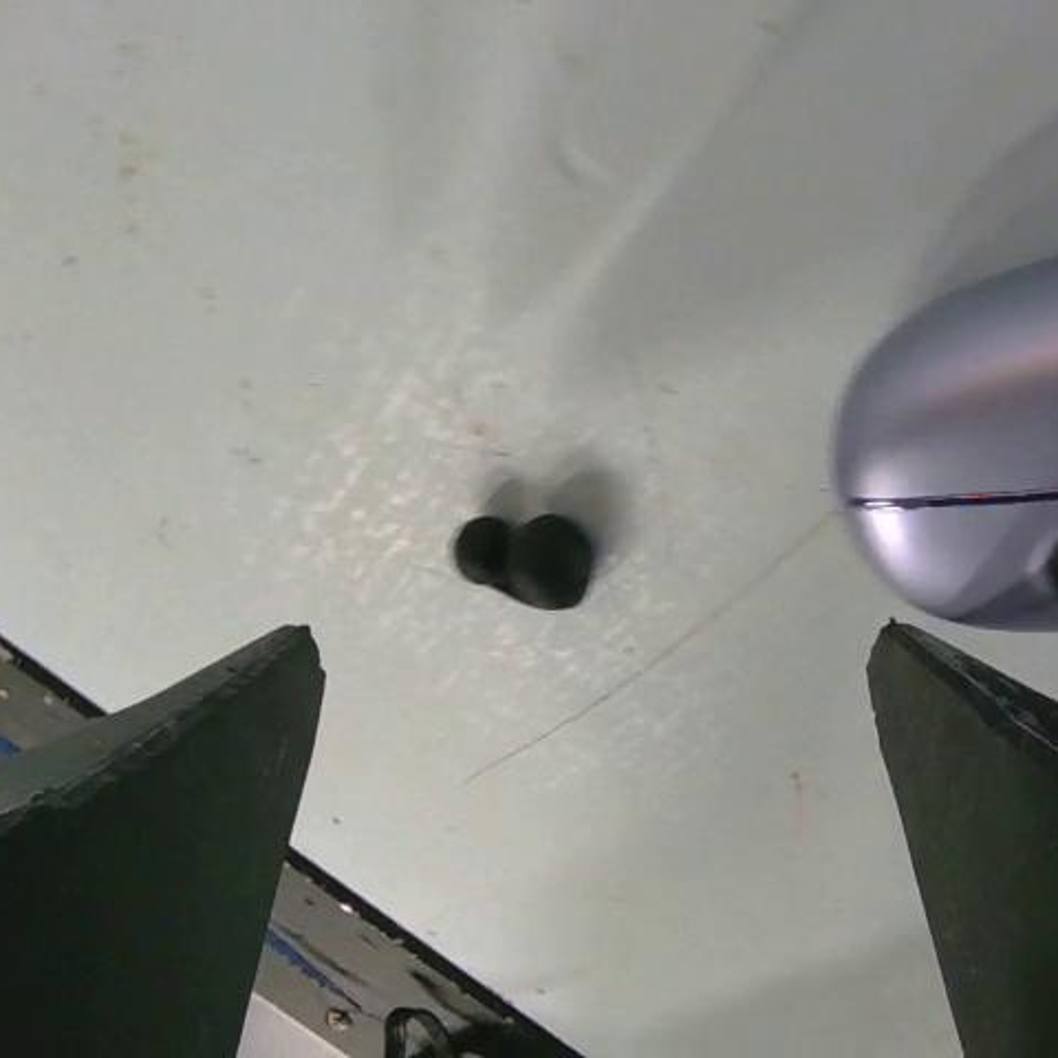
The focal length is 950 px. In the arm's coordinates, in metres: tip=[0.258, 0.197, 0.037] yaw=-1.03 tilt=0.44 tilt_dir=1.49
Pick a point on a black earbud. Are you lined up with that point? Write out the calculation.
Black earbud: pixel (534, 560)
Spot straight below the gripper: (649, 545)
Gap right in the picture ≈ -0.017 m
Gap up in the picture ≈ 0.000 m
Picture right, in the arm's axes = (cos(yaw), sin(yaw)) = (cos(-1.03), sin(-1.03)) = (0.515, -0.857)
Picture up, in the arm's axes = (-sin(yaw), cos(yaw)) = (0.857, 0.515)
Move = gap right * picture right + gap up * picture up = -0.017 * (0.515, -0.857) + 0.000 * (0.857, 0.515) = (-0.009, 0.015) m
Goal = tip + move = (0.258, 0.197) + (-0.009, 0.015) = (0.249, 0.212) m
Length of the move = sqrt((-0.009)^2 + 0.015^2) = 0.017 m
Lined up (within 0.02 m)? 0.017 < 0.02, so yes
